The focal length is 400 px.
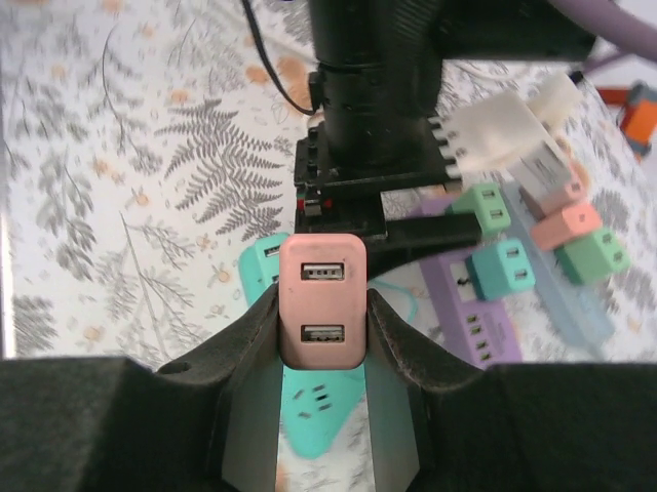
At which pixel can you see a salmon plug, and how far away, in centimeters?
(567, 226), 35.5 centimeters

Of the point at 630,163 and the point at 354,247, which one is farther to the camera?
the point at 630,163

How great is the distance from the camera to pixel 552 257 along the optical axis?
390 mm

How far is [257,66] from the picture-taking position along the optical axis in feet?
1.328

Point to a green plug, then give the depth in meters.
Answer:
(593, 256), 0.358 meters

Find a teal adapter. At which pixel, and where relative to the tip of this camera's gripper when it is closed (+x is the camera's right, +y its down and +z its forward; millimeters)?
(503, 269), offset (134, 0, 158)

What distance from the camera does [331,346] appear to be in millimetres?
114

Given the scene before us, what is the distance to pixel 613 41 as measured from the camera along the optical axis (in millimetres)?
142

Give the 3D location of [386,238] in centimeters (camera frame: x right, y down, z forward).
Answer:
(3.0, -0.3, 21.5)

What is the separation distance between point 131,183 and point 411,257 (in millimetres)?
231

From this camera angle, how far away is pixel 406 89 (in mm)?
192

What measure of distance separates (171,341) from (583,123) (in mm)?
568

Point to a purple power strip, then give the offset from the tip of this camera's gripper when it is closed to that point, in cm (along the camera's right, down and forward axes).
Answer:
[482,323], offset (12.9, 4.7, 18.7)

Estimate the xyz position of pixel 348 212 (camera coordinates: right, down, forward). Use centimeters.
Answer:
(1.0, -1.8, 22.9)

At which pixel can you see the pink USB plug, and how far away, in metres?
(323, 302), 0.115 metres

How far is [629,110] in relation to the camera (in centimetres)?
57.1

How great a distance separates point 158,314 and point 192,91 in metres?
0.208

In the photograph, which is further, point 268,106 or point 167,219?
point 268,106

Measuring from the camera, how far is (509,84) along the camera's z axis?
522 mm

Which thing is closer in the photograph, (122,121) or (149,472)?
(149,472)

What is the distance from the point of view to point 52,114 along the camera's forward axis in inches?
12.70

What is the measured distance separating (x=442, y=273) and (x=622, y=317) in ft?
0.782
